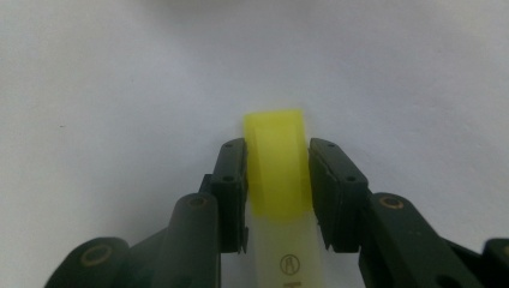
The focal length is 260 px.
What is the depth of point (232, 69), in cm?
11.5
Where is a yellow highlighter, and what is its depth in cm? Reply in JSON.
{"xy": [283, 222], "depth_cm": 9.2}
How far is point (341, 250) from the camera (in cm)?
7.6
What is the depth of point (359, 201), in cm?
7.1
